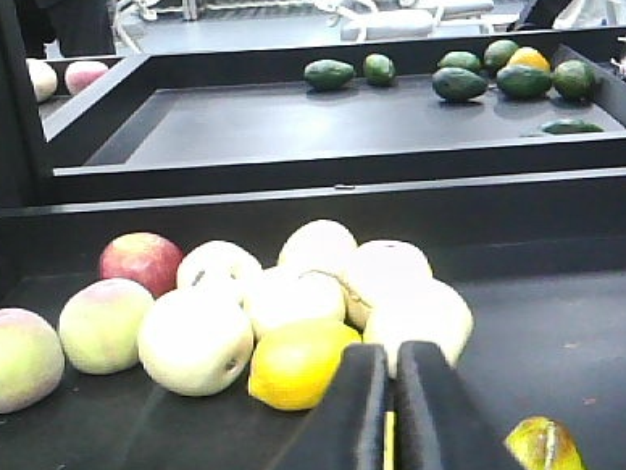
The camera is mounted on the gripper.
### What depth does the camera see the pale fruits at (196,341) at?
approx. 0.606m

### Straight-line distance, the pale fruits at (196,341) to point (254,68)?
approx. 1.075m

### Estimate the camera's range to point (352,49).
approx. 1.573m

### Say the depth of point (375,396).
approx. 0.098m

